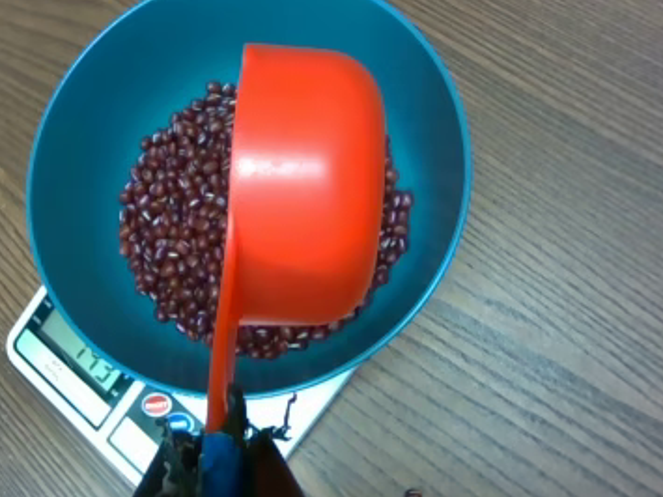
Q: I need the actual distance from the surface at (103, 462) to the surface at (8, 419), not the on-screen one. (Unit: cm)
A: I get 6.1 cm.
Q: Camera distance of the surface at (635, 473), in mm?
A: 286 mm or so.
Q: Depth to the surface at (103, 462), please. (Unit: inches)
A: Depth: 11.8 in.
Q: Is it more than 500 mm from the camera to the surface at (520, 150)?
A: no
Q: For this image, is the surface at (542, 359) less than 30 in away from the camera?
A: yes
